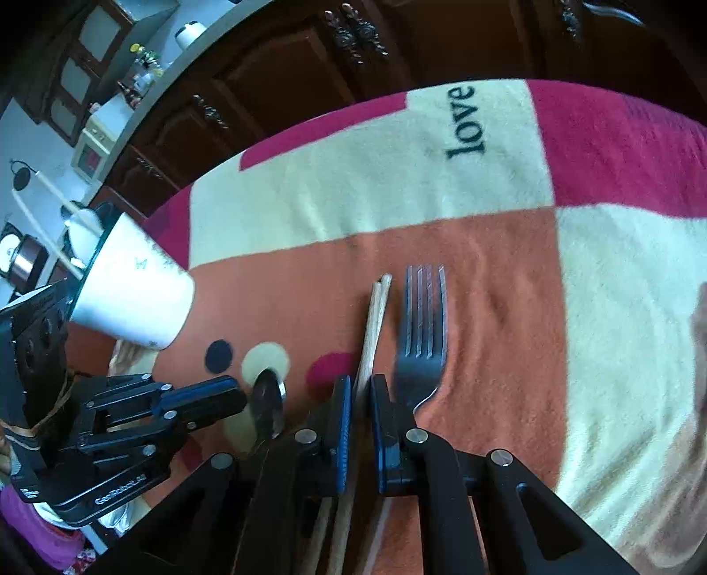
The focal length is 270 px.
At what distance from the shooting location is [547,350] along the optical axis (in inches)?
3.95

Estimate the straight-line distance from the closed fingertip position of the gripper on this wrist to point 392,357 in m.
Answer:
0.023

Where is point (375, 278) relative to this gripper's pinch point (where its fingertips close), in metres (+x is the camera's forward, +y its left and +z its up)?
(0.025, -0.010, 0.057)

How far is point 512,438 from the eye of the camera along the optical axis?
0.303 ft

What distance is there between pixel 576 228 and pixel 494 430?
0.113 m

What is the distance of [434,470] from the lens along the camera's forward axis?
63 mm

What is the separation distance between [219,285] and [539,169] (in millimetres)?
261

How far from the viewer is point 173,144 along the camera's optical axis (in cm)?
58.5

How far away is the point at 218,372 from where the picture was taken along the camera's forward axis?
180 millimetres

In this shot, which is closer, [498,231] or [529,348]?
[529,348]

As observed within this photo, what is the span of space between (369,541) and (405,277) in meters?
0.136

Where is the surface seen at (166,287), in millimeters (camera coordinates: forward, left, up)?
(209, 177, 26)

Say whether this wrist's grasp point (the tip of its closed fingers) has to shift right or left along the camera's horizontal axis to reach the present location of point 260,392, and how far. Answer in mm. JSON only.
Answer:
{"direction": "left", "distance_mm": 55}

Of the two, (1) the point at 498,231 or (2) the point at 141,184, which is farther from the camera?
(2) the point at 141,184

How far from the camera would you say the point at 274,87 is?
0.437 meters

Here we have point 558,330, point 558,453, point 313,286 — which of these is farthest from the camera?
point 313,286

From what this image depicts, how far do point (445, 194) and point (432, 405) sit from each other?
117 mm

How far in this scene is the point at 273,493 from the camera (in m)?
0.055

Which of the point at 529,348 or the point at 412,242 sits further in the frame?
the point at 412,242

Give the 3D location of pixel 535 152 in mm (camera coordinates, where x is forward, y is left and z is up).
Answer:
(112, -104, 94)

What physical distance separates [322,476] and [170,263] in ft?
0.829

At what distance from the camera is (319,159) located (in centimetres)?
17.9

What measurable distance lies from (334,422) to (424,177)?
144 millimetres

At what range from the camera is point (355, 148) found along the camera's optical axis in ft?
0.540

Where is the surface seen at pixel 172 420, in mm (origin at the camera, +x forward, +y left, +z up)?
(109, 95, -55)

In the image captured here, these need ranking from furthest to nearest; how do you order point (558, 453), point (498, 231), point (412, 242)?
point (412, 242) > point (498, 231) > point (558, 453)

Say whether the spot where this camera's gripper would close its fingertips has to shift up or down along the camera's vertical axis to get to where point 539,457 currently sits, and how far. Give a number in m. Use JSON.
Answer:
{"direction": "down", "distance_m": 0.023}
